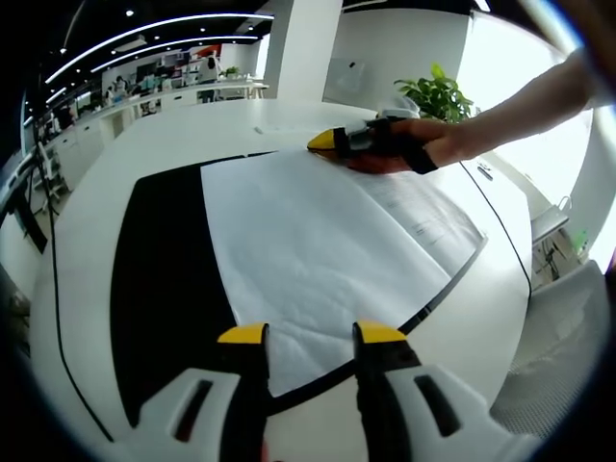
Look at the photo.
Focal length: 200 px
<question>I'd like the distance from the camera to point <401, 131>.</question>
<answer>24.7 cm</answer>
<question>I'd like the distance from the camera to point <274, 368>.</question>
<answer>10.3 cm</answer>
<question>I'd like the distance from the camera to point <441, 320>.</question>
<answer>14.1 cm</answer>
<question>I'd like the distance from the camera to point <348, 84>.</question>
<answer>264.3 cm</answer>
